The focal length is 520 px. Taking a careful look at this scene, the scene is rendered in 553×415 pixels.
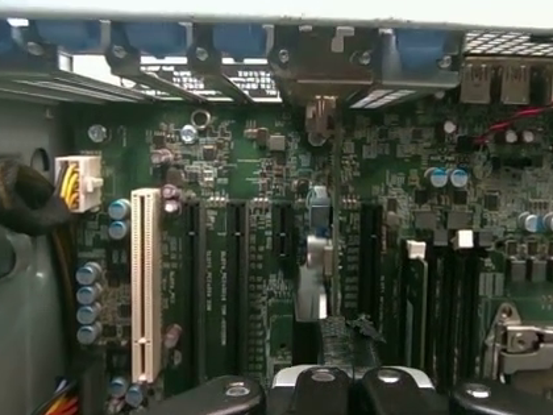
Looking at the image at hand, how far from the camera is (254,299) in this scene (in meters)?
0.248

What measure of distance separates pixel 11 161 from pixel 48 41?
0.281ft

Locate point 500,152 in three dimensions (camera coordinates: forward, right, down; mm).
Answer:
(233, 105, -26)

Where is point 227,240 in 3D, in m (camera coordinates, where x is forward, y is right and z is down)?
(0.243, -0.022, 0.015)

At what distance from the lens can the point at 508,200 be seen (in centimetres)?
23.7

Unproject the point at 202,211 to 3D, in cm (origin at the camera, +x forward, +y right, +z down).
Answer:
(24.0, -3.3, 0.2)

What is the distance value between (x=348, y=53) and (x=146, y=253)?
145 millimetres

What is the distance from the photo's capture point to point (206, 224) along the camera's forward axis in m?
0.244

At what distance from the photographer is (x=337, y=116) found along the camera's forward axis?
0.763ft

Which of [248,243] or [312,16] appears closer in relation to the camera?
[312,16]

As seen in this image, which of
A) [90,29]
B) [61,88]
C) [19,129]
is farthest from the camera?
[19,129]

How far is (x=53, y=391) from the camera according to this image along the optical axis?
24.5 cm

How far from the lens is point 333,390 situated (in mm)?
105

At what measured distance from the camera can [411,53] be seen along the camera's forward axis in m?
0.119

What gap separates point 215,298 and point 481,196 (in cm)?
13.4

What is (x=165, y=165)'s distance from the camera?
0.241 metres

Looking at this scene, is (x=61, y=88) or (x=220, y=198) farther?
(x=220, y=198)

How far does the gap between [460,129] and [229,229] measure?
0.116 m

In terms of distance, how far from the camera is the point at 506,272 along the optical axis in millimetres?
241

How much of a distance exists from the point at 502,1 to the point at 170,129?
178 mm

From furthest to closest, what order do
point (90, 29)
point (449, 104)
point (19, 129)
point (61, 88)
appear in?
1. point (449, 104)
2. point (19, 129)
3. point (61, 88)
4. point (90, 29)

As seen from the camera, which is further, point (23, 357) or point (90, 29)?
point (23, 357)

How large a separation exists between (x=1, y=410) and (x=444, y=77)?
0.654 ft
